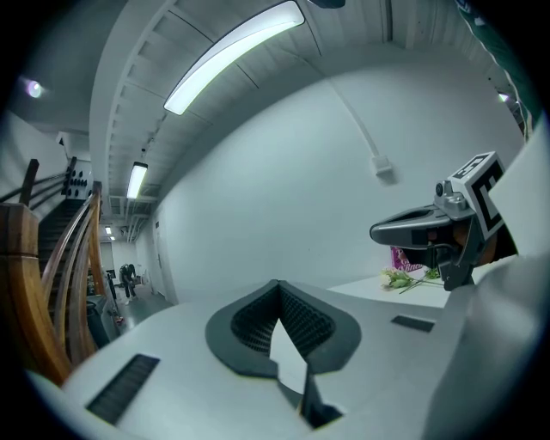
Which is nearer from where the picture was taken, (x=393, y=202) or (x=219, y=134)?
(x=393, y=202)

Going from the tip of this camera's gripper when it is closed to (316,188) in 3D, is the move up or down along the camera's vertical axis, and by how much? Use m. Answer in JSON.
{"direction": "up", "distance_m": 0.239}

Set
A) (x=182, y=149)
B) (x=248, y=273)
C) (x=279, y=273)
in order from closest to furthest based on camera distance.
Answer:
(x=279, y=273)
(x=248, y=273)
(x=182, y=149)

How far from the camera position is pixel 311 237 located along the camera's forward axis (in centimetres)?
75.6

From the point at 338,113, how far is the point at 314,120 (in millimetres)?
164

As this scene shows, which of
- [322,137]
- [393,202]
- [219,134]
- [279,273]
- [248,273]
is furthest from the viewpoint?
[219,134]

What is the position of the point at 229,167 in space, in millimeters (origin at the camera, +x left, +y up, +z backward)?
(420, 482, -1105)

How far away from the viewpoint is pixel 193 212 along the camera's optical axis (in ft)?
4.597

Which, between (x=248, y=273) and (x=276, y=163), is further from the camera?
(x=248, y=273)

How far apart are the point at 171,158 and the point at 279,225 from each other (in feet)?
6.810

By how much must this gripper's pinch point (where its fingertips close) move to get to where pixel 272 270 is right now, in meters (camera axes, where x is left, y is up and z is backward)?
(0.028, -0.305, -0.771)

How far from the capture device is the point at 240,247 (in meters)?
1.029

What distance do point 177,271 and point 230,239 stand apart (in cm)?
151.2

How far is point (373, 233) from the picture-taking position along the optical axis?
0.508 ft

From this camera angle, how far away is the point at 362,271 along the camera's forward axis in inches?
23.98

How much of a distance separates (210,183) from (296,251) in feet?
3.588

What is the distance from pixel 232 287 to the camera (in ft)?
3.557

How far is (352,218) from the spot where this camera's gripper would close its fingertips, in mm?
677

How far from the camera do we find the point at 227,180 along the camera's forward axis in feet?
3.653

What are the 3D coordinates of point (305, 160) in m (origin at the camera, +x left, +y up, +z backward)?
(-0.190, 0.379, -0.773)

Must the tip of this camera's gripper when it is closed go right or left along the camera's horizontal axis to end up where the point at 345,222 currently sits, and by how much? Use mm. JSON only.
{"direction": "right", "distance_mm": 378}

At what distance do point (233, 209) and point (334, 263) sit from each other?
34.13 inches

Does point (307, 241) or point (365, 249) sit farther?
point (307, 241)

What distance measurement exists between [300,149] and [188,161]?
1611 millimetres

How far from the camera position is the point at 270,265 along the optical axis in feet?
2.925

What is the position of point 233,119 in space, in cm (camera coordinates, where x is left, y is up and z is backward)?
(43.9, 103.8, -111.6)

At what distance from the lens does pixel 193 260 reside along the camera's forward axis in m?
1.418
